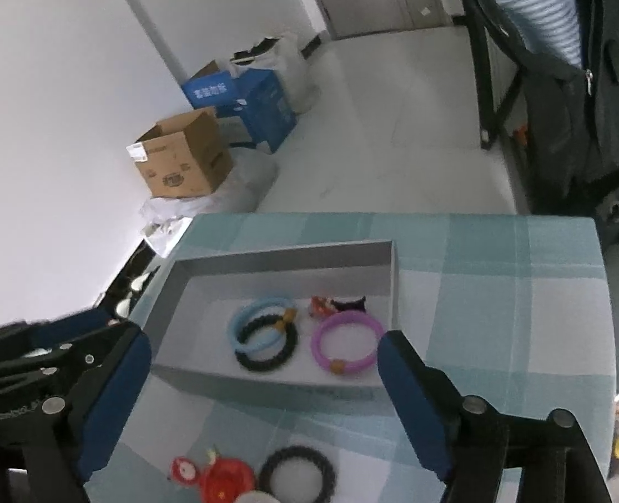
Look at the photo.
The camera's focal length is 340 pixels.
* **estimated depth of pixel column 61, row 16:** 0.671 meters
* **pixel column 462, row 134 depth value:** 1.010 meters
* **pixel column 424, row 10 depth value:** 1.728 meters
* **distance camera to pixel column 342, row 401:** 0.180 meters
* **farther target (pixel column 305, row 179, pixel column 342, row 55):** pixel column 342, row 55
